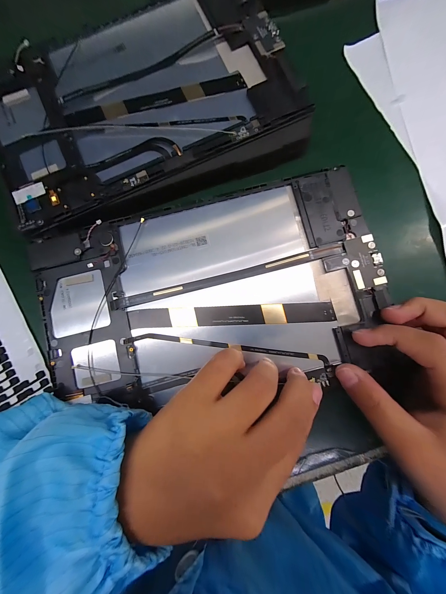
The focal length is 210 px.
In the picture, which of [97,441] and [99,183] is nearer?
[97,441]

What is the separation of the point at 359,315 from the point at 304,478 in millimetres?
128

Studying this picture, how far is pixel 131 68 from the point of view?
0.174 metres

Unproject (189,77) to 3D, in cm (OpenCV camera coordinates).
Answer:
(-2.6, -17.6, 17.0)

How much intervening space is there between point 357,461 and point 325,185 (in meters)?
0.207

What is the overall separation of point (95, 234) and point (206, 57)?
0.560ft

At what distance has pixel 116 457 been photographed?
0.100m

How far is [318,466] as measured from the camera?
16.1 cm

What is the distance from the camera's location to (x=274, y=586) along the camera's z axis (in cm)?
14.7

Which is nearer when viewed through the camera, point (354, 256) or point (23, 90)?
point (354, 256)

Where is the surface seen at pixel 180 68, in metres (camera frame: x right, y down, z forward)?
(-0.035, -0.186, 0.172)

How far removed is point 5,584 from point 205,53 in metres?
0.329

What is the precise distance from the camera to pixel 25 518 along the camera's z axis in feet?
0.292

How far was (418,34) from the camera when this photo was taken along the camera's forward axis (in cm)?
19.1

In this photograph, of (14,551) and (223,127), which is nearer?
(14,551)

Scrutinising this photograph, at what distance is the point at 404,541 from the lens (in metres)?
0.154

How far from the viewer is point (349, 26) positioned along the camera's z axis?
200 millimetres

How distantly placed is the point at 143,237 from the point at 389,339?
0.571 ft

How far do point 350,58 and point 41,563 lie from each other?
0.394 m

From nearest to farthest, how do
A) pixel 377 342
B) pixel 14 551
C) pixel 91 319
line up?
pixel 14 551, pixel 377 342, pixel 91 319

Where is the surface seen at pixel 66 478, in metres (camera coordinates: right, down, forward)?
(-0.071, 0.082, 0.096)

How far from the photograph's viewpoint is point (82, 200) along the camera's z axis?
0.160 meters

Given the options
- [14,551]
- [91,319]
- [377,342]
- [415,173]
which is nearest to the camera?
[14,551]
